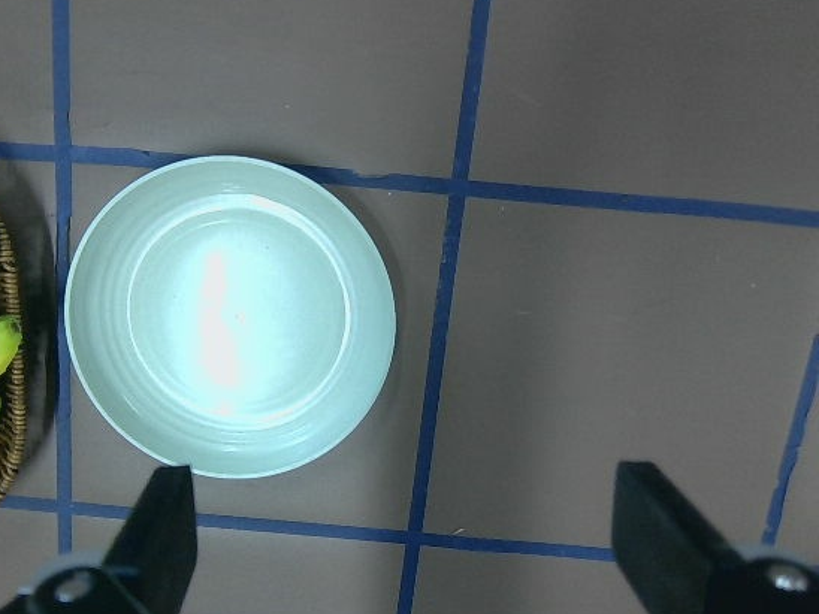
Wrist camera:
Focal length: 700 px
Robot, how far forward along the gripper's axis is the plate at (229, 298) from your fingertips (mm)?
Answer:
~274 mm
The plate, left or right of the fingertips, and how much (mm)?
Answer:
left by 94 mm
